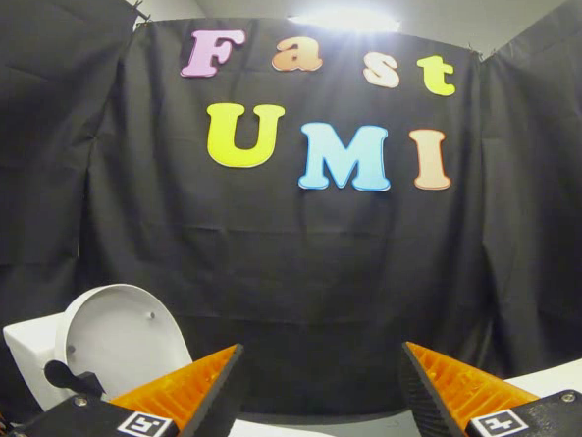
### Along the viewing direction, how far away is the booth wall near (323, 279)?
1.115m

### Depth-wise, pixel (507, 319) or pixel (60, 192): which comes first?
Pixel (507, 319)

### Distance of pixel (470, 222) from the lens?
1.085m

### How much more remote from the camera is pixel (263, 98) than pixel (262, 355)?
0.209m

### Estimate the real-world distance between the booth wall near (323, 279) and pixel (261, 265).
0.227m

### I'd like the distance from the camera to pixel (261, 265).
1.140m

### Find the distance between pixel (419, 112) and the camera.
1.253m

